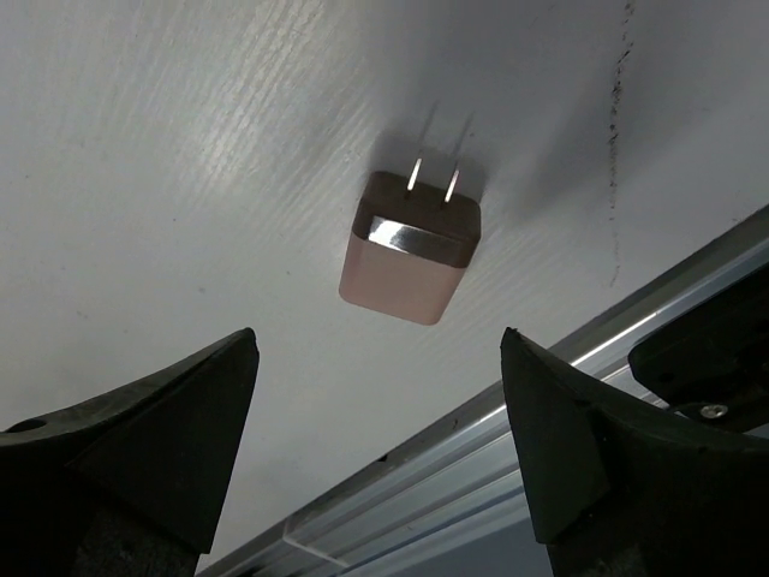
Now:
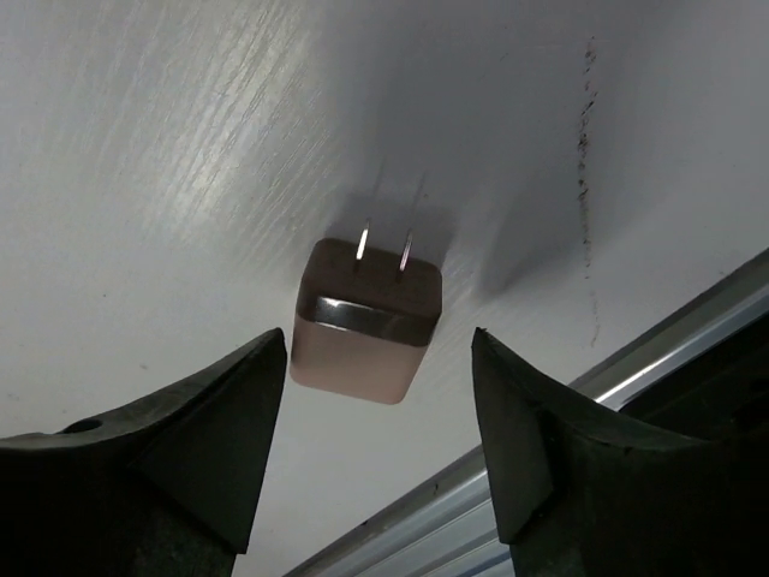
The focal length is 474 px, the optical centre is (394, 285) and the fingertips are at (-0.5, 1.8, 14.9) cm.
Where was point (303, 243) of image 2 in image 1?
[359, 173]
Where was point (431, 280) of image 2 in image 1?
[472, 212]
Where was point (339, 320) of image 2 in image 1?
[391, 240]
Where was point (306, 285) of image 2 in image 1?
[364, 206]
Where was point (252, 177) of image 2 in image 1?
[319, 111]
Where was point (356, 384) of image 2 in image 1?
[398, 302]
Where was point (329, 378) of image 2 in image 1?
[375, 295]
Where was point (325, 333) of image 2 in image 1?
[376, 251]
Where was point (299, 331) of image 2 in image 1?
[353, 249]
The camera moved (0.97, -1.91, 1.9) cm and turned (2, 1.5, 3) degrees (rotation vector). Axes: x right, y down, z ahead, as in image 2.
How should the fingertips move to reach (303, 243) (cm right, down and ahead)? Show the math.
In image 1: (359, 173)
Lens distortion: small
Corrected for the turn = (359, 173) rotated by (-2, -1.5, -3) degrees = (341, 192)
Disparity in y = 192 - 243 = -51 px
Pixels from centre = 192 - 285 = -93 px
Depth = (focal length · move down - pixels from centre · move ahead) / disparity = (474 · (-1.91) - (-93) · 1.9) / (-51) = (-905.34 - (-176.7)) / (-51) = -728.64 / (-51) = 14.3 cm
Right of the camera = (x - centre x) · depth / focal length = (303 - 394) · 14.3 / 474 = -2.7 cm
Down from the camera = (y - centre y) · depth / focal length = (243 - 285) · 14.3 / 474 = -1.3 cm
From the fingertips = (right, down, depth) - fingertips = (-2.7, -1.3, 14.3) - (-0.5, 1.8, 14.9) = (-2.2, -3.1, -0.6) cm
Between the fingers? no
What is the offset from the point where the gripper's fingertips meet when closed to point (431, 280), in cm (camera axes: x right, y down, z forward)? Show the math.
In image 1: (472, 212)
Lens distortion: small
Corrected for the turn = (472, 212) rotated by (-2, -1.5, -3) degrees = (456, 225)
Disparity in y = 225 - 280 = -55 px
Pixels from centre = 225 - 285 = -60 px
Depth = (focal length · move down - pixels from centre · move ahead) / disparity = (474 · (-1.91) - (-60) · 1.9) / (-55) = (-905.34 - (-114)) / (-55) = -791.34 / (-55) = 14.4 cm
Right of the camera = (x - centre x) · depth / focal length = (431 - 394) · 14.4 / 474 = 1.1 cm
Down from the camera = (y - centre y) · depth / focal length = (280 - 285) · 14.4 / 474 = -0.2 cm
From the fingertips = (right, down, depth) - fingertips = (1.1, -0.2, 14.4) - (-0.5, 1.8, 14.9) = (1.6, -2.0, -0.5) cm
Between the fingers? maybe
